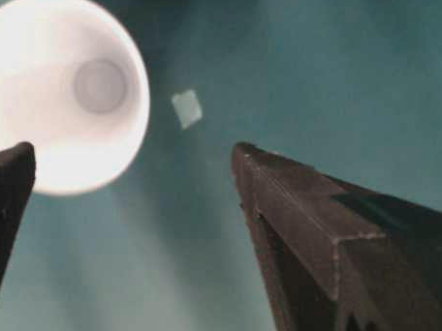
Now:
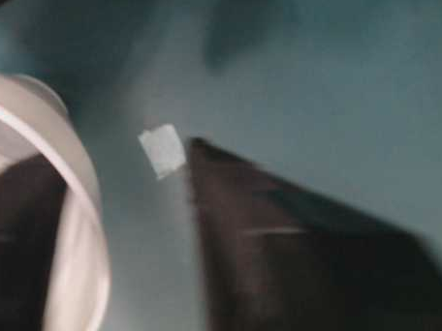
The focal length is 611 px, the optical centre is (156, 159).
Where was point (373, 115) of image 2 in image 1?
[320, 85]
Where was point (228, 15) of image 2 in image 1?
[228, 21]
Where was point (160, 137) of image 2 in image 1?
[185, 99]
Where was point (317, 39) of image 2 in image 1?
[282, 35]
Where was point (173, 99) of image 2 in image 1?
[194, 73]
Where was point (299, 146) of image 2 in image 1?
[274, 106]
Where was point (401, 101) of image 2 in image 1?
[337, 75]
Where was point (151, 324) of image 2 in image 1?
[175, 242]
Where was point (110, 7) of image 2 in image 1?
[158, 16]
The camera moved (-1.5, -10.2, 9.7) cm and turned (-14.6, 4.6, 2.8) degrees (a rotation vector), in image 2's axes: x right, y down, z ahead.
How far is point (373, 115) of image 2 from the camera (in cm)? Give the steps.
Same point in image 1: (320, 85)
Lens distortion: small
Without the rotation = (320, 85) rotated by (14.6, -4.6, -2.8) degrees = (270, -86)
Parallax in y = -86 - 115 = -201 px
Pixels from centre = -86 - 159 = -245 px
Depth = (focal length * move down - pixels from centre * move ahead) / parallax = (611 * (-10.2) - (-245) * 9.7) / (-201) = (-6232.2 - (-2376.5)) / (-201) = -3855.7 / (-201) = 19.2 cm
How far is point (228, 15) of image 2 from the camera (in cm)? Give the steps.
Same point in image 1: (228, 21)
Lens distortion: small
Without the rotation = (228, 21) rotated by (14.6, -4.6, -2.8) degrees = (171, -158)
Parallax in y = -158 - 15 = -173 px
Pixels from centre = -158 - 159 = -317 px
Depth = (focal length * move down - pixels from centre * move ahead) / parallax = (611 * (-10.2) - (-317) * 9.7) / (-173) = (-6232.2 - (-3074.9)) / (-173) = -3157.3 / (-173) = 18.3 cm
